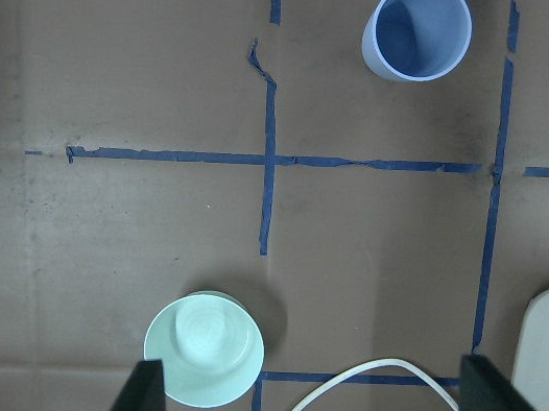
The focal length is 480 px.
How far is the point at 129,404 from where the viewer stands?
0.392 feet

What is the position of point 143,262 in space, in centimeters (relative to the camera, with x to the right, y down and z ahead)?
(-13.8, 6.0, 51.2)

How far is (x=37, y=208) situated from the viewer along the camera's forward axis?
501mm

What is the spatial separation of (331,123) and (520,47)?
0.664 ft

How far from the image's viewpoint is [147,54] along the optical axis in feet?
1.552

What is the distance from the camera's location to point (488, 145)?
0.492m

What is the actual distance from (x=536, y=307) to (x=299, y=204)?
10.64 inches

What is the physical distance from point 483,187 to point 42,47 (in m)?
0.468

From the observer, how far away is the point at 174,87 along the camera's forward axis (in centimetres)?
47.9

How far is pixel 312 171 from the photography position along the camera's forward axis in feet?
1.626

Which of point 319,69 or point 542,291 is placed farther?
point 542,291

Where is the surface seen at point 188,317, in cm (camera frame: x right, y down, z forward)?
(-9.2, 12.0, 52.1)

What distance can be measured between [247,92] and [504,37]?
0.858 feet

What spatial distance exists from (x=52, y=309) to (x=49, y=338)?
0.111ft

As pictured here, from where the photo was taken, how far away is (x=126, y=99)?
481 mm

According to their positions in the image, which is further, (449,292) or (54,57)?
(449,292)

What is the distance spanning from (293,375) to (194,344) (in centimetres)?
11.4

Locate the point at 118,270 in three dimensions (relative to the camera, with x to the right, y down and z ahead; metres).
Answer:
(-0.165, 0.069, 0.514)

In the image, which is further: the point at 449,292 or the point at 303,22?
the point at 449,292

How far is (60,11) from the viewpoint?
465 millimetres

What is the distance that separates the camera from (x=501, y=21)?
47.0 centimetres
